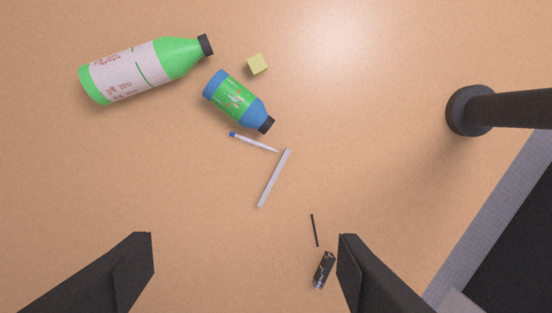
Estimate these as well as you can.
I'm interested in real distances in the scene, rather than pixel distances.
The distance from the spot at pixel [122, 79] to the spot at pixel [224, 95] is 0.138 metres.
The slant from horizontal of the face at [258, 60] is 0°.
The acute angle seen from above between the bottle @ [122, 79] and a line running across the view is 21°.
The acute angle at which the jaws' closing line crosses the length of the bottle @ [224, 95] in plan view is 37°.
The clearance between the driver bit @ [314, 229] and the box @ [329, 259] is 0.016 metres.
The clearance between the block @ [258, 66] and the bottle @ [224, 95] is 0.024 metres.
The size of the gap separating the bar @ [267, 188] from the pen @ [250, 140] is 0.006 metres.
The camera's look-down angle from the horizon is 80°.
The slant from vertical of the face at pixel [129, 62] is 81°.
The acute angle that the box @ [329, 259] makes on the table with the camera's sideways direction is 66°.
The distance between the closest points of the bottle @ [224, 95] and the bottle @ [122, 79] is 0.024 metres.
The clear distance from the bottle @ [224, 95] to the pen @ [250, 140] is 0.019 metres.
